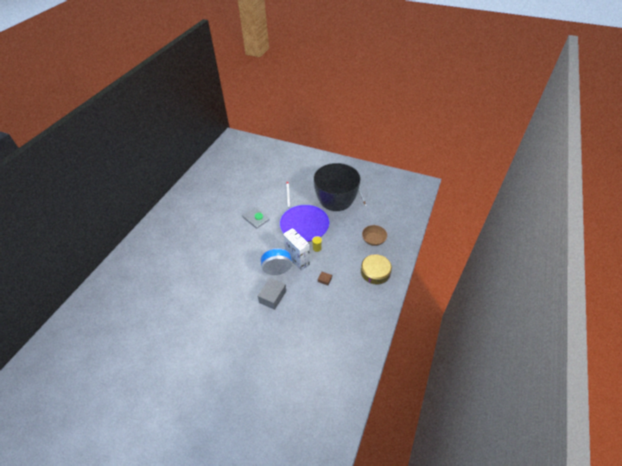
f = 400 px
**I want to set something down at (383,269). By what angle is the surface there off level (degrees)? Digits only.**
1

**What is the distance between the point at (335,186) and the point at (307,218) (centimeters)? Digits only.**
17

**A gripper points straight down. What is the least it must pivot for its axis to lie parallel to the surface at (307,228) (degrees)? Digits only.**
90

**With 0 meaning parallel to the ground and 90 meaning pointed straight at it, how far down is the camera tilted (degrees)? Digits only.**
49

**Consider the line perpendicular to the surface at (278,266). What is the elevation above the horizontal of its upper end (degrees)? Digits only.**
0

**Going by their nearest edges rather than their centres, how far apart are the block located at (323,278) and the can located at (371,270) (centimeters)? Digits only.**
8

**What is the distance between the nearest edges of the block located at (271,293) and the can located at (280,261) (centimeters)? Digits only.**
3

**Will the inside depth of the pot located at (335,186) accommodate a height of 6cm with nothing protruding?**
yep

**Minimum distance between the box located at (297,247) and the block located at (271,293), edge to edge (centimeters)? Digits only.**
8

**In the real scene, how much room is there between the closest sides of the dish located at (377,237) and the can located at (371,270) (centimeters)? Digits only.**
4

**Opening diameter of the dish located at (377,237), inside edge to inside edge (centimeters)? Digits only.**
7

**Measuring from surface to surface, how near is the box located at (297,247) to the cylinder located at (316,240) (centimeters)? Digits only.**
4

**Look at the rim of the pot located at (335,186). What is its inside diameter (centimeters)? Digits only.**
15

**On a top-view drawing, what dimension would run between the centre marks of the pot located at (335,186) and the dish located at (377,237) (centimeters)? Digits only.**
21

